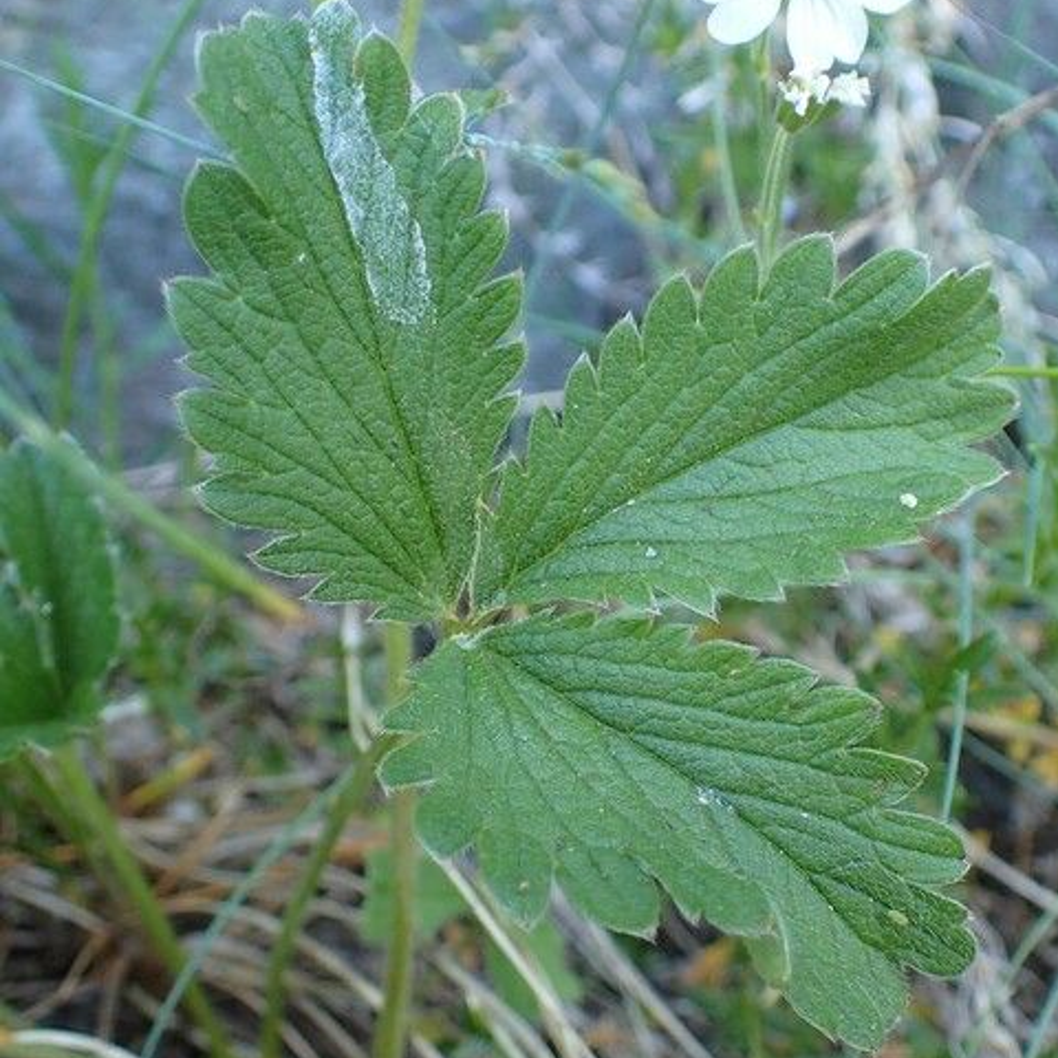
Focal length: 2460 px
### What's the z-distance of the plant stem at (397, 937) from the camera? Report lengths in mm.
189 mm

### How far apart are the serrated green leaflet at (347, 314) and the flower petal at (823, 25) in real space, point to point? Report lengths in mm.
42 mm

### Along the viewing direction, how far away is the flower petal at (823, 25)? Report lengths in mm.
182 mm

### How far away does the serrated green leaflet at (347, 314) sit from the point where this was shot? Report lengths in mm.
172 mm

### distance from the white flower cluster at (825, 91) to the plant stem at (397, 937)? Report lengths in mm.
72 mm

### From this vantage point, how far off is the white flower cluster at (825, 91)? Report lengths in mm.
181 mm

